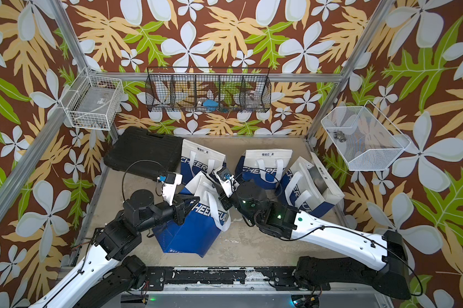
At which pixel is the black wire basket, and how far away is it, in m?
(197, 89), 0.992 m
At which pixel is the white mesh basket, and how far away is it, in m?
(365, 141), 0.835 m
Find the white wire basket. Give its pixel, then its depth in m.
(90, 101), 0.871 m
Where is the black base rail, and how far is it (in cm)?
(200, 278), 76.4 cm
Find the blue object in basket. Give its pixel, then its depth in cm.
(210, 104), 96.4 cm
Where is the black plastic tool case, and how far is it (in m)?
(138, 152), 1.052 m
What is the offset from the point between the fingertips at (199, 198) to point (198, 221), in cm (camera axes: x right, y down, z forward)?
-0.4, 8.2, 1.8
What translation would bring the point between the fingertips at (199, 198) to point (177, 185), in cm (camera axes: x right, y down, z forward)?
-6.2, -4.8, -6.0
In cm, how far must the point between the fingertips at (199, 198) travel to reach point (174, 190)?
10.4
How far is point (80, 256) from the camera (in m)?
0.816
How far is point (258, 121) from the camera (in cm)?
119.5
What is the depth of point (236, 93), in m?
1.004
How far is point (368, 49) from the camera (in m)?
0.831
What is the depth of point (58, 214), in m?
0.768
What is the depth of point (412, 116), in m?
0.642
